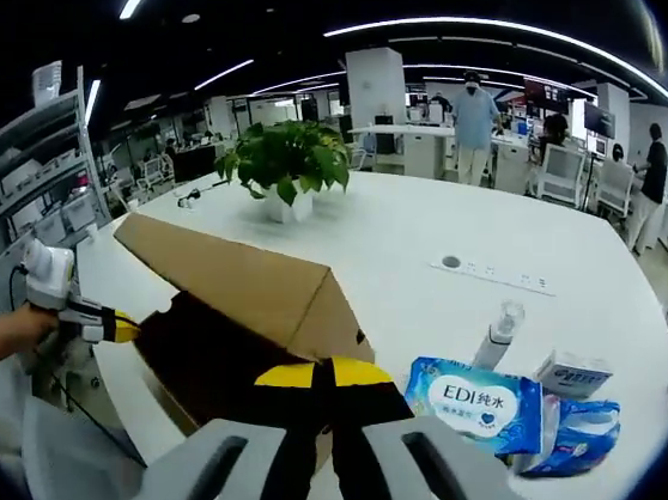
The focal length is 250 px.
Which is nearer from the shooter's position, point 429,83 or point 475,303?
point 475,303

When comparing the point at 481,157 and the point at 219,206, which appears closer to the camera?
the point at 219,206

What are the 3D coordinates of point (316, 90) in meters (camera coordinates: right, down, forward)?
(-0.386, -3.902, 5.279)

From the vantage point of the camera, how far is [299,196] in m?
0.688

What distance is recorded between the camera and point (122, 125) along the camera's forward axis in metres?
3.860

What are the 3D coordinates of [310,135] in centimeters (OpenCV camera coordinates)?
(-5.8, -29.2, 59.8)

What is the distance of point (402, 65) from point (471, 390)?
6491 millimetres

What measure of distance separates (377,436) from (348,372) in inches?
1.64

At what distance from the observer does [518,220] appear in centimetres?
60.8

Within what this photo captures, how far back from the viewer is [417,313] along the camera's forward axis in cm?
38.0

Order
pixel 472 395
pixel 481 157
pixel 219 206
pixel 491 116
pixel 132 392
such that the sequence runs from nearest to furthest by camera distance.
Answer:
pixel 472 395 < pixel 132 392 < pixel 219 206 < pixel 491 116 < pixel 481 157

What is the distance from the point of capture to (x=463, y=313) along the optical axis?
0.363 metres

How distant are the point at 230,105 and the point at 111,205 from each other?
388.2 centimetres

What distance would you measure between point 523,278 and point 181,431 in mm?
634

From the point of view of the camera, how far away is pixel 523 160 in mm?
2063

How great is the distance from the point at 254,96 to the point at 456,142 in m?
5.251

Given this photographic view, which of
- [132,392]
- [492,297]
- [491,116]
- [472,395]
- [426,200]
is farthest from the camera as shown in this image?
[491,116]

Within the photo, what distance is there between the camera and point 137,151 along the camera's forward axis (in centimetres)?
435.7

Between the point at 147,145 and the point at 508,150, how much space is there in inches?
276.95

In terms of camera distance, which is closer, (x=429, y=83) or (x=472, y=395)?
(x=472, y=395)

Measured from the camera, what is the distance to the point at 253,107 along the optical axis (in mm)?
5313

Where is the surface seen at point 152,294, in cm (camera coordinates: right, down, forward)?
(-41.7, 10.6, 46.8)

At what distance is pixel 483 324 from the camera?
336 millimetres
